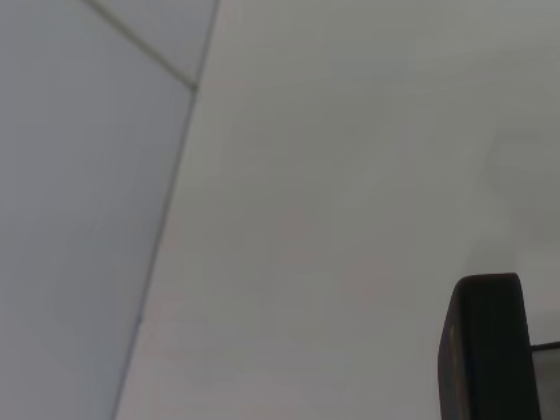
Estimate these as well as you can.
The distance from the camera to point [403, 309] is 37 cm.
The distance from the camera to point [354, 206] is 40 cm.
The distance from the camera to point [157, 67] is 48 cm.
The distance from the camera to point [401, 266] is 38 cm.
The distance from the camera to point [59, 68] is 42 cm.
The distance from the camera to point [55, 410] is 42 cm.
